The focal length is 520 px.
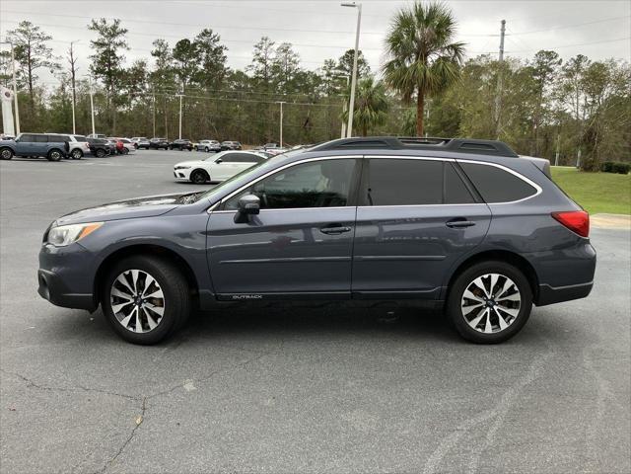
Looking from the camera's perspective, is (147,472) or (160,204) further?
(160,204)

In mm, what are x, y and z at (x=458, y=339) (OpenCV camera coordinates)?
(1298, 923, 4684)

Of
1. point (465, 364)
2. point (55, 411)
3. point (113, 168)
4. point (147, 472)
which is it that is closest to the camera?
point (147, 472)

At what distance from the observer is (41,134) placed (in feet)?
114

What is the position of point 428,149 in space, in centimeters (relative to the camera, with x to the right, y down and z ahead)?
(101, -78, 464)

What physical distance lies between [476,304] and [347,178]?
1.56 metres

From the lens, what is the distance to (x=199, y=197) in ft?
15.5

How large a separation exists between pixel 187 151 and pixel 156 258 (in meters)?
68.6

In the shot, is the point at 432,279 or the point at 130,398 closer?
the point at 130,398

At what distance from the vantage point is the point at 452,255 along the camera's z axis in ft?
14.3

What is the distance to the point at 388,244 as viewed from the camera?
4.32 meters

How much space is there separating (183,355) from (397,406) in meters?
1.79

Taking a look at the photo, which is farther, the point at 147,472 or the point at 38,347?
the point at 38,347

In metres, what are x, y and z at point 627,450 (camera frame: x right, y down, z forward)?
(1.81, 1.24, 3.00)

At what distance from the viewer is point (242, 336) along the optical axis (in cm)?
466

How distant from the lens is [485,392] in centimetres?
368

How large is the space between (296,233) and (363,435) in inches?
68.4

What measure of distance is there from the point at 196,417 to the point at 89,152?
4022 cm

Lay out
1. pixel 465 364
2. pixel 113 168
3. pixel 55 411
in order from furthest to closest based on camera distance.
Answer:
pixel 113 168 > pixel 465 364 > pixel 55 411

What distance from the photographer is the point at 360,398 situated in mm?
3539

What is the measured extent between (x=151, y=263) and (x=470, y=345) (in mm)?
2828

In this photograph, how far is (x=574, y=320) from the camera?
5.34m

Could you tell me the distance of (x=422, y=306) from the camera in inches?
179
